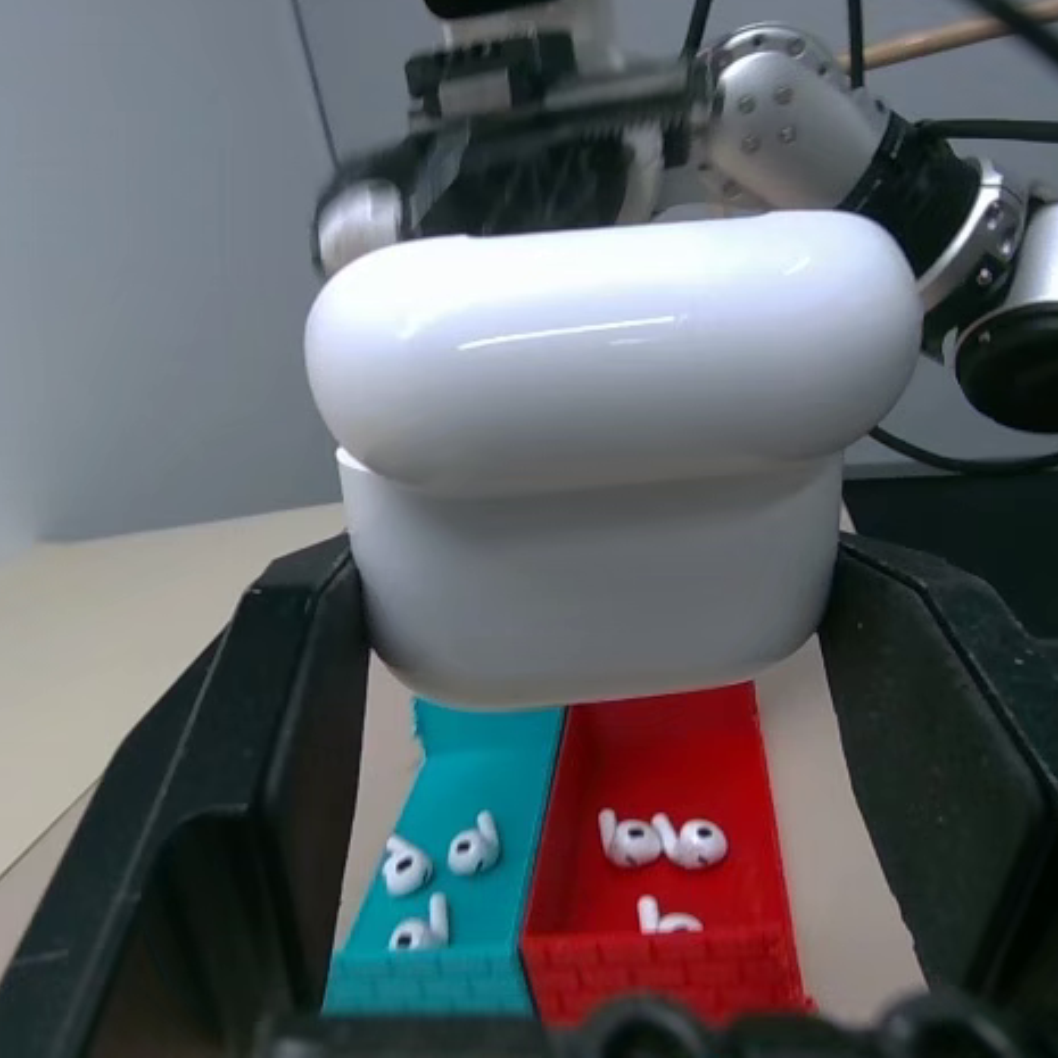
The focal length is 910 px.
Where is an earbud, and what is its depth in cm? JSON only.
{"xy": [476, 847], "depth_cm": 30.9}
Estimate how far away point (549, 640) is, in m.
0.090
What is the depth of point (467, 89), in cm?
20.9
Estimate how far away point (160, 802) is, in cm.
6.1
